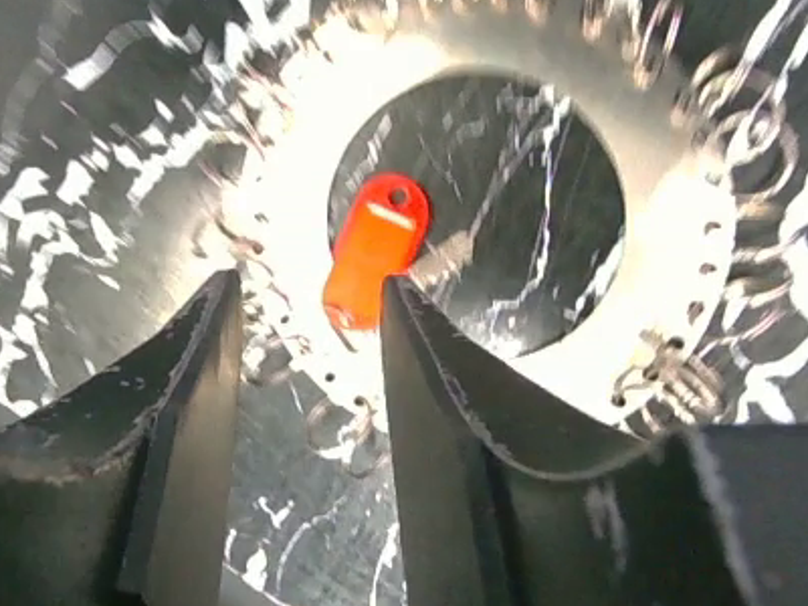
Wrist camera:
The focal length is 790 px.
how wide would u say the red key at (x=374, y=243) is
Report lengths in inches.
roughly 0.9 in
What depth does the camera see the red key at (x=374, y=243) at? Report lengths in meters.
roughly 0.235 m
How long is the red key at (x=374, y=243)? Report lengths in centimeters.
roughly 5.3 cm
